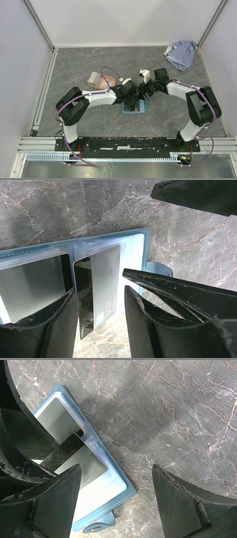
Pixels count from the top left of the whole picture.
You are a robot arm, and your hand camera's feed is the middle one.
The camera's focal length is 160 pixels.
Input: How much lateral travel brings the tool tip in line with the dark gold-lined card at (83, 291), in cm?
Output: 1.6 cm left
